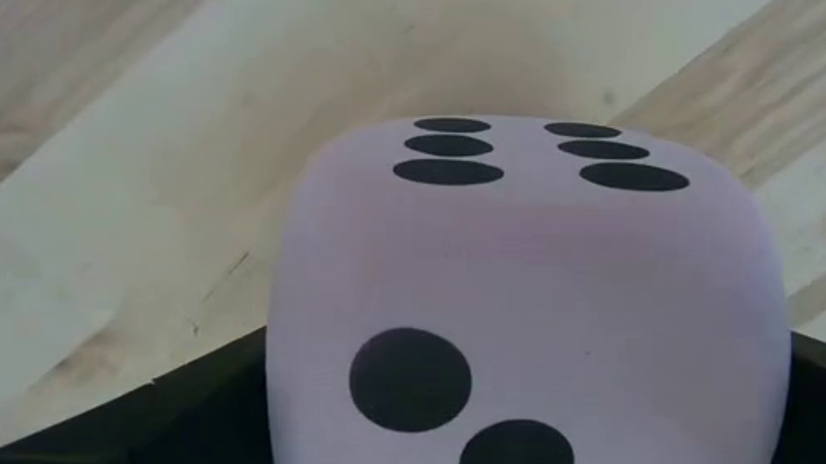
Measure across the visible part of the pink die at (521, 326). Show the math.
True size ≈ 7.4 cm
Opposite edges: (267, 326), (787, 326)
Apparent size = 787 − 267 = 520 px
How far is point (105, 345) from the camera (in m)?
0.16
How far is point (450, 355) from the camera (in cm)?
6.8
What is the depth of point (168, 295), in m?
0.15
